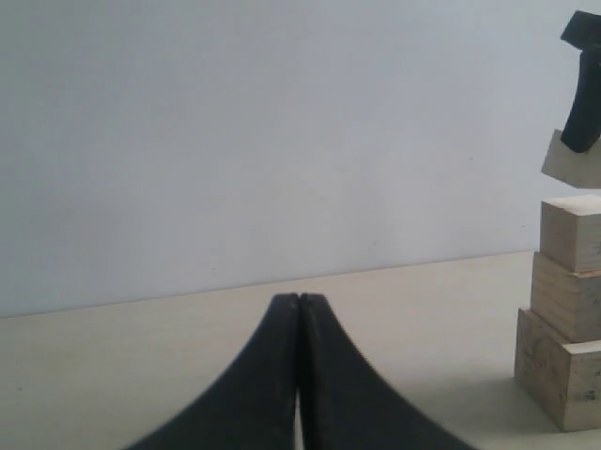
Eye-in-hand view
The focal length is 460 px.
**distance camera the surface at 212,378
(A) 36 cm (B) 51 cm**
B

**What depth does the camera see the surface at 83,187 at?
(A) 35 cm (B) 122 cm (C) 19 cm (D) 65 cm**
D

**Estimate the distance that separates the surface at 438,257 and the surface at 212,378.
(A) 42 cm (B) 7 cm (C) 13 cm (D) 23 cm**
A

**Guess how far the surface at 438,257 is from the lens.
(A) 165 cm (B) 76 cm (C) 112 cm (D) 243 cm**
B

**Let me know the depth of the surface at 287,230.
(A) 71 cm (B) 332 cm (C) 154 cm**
A

